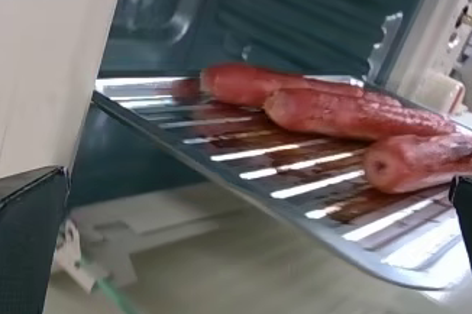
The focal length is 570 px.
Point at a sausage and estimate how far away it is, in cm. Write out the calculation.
Position in the image: (400, 164)
Edge pixels: (430, 138), (435, 184)
Apparent size = √((435 - 430)² + (184 - 138)²) = 46 px
True size ≈ 2.0 cm
Depth = focal length × true size / apparent size = 570 × 2.0 / 46 = 24.8 cm
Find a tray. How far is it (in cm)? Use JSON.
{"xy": [303, 178], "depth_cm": 21.4}
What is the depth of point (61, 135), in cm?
19.1
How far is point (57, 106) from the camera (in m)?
0.19
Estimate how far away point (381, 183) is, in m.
0.23
